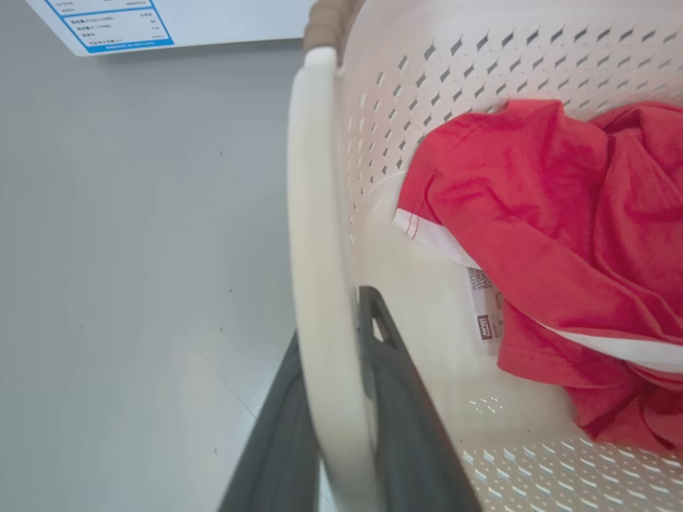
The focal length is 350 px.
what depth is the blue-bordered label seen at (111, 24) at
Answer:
Roughly 22.8 centimetres from the viewpoint.
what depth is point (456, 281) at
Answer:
Roughly 22.6 centimetres from the viewpoint.
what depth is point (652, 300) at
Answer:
Roughly 16.9 centimetres from the viewpoint.
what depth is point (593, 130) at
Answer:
Roughly 20.3 centimetres from the viewpoint.
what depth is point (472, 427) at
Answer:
Roughly 20.1 centimetres from the viewpoint.
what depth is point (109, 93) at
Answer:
Roughly 25.5 centimetres from the viewpoint.
